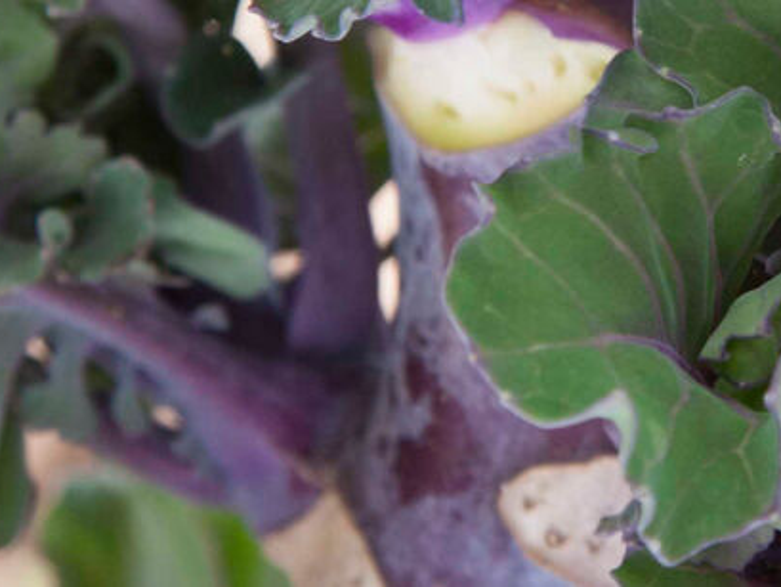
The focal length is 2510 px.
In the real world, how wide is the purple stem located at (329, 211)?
1.1 centimetres
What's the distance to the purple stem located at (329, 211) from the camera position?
38.2 centimetres
